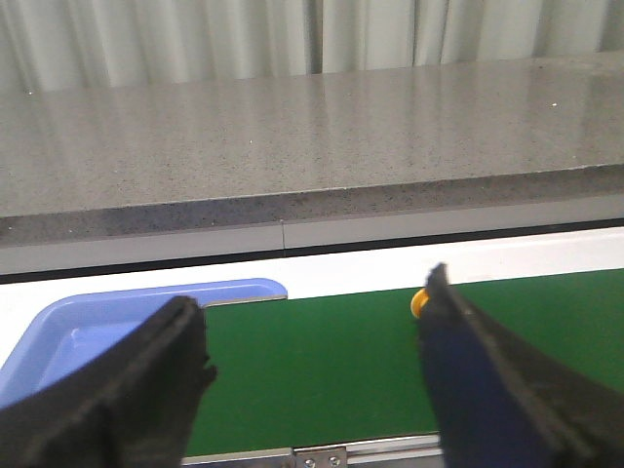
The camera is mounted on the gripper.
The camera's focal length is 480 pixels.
What distance is the surface at 587,350 from the camera at? In centimeters, please.
Answer: 36.2
Depth of the surface at 576,47 from the viewer? In centimeters, please.
Answer: 119.5
depth from camera for the surface at 421,145
In centimeters, please.
Answer: 69.3
What's the z-distance of the surface at 567,203 from the camera? In centimeters, please.
Answer: 62.0
